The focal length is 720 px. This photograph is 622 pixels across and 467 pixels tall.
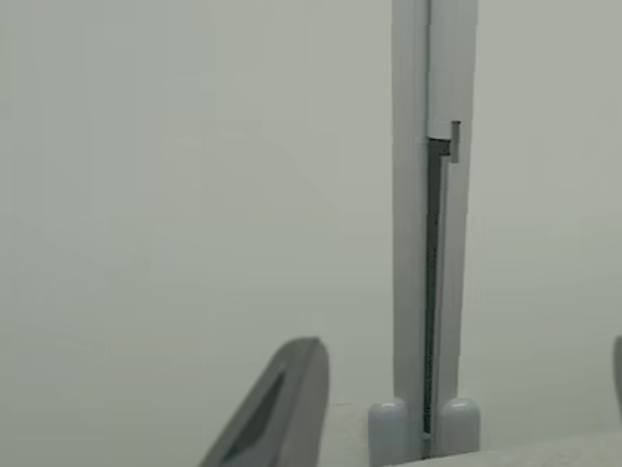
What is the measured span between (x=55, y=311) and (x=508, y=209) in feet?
1.268

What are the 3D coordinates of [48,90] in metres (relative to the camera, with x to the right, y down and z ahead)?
(-0.185, -0.102, 0.597)

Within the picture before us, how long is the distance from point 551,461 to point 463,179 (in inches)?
12.27

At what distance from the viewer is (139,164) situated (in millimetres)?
616

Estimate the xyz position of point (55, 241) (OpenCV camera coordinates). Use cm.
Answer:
(-19.3, 0.8, 62.8)

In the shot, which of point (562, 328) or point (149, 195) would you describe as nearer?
point (149, 195)

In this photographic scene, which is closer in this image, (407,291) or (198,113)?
(198,113)

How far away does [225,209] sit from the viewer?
2.076 ft

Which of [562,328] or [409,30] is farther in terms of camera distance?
[562,328]

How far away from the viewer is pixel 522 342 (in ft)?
2.228

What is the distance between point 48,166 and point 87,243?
64mm

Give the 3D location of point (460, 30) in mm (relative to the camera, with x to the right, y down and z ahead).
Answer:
(121, -165, 594)

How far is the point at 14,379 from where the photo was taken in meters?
0.657

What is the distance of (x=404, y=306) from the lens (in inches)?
26.59

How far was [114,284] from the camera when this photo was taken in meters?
0.642

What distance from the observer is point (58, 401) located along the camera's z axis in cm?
66.7

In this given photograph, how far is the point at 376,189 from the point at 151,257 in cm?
19.2

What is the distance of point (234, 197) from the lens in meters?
0.630

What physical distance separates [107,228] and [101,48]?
137mm

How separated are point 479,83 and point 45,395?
44.9 centimetres

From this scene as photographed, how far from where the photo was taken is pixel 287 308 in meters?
0.663
